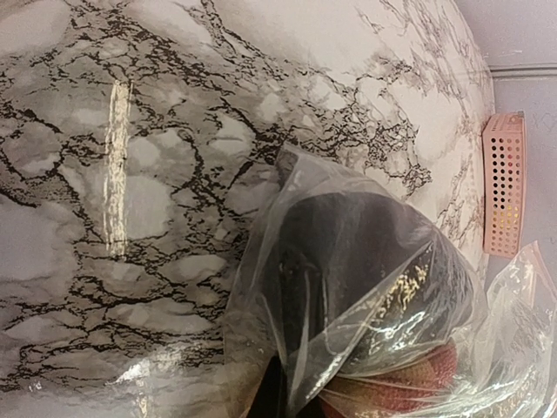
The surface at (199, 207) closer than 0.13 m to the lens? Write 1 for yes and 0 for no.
1

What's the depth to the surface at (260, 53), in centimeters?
11.4 cm from the camera.

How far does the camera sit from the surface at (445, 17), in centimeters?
Its depth is about 29.7 cm.

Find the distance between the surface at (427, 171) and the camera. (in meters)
The surface at (427, 171) sits about 0.248 m away.

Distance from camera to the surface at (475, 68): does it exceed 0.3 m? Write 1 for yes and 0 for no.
1

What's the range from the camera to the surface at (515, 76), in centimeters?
I'd say 56.6 cm.

